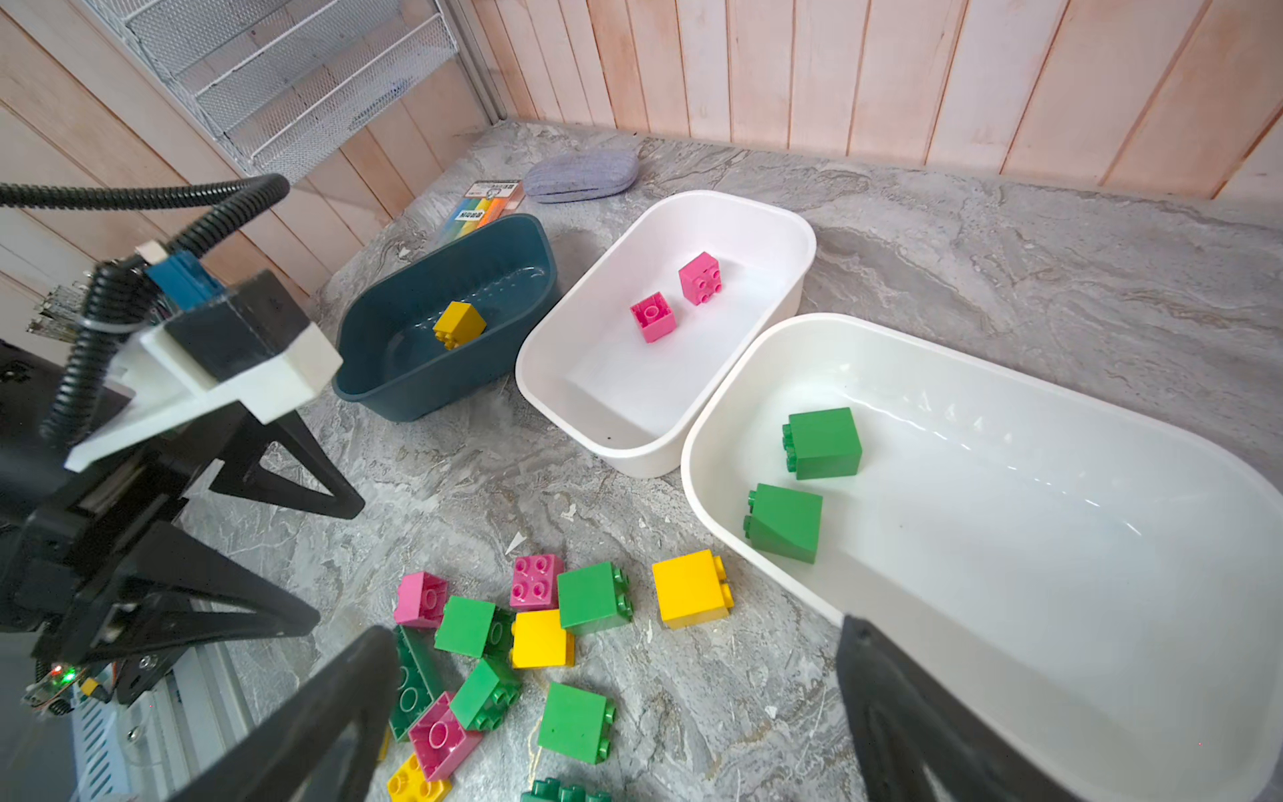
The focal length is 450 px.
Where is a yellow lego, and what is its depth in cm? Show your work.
Pixel: (692, 589)
Edges: (658, 599), (724, 581)
Size in the image = sqrt((724 - 658)**2 + (599 - 581)**2) = 68 px
Actual size ~ 4.2 cm
Distance = focal length * actual size / size in the image = 450 * 4.2 / 68 = 27.8 cm
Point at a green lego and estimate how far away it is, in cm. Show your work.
Pixel: (822, 438)
Edges: (817, 411), (826, 477)
Size in the image = sqrt((826 - 817)**2 + (477 - 411)**2) = 67 px
Actual size ~ 4.2 cm
Distance = focal length * actual size / size in the image = 450 * 4.2 / 67 = 28.2 cm
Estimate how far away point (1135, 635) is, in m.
0.223
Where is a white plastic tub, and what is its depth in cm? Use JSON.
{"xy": [1049, 539], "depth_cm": 25.2}
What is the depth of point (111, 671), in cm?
40.6
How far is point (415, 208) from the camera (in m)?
0.726
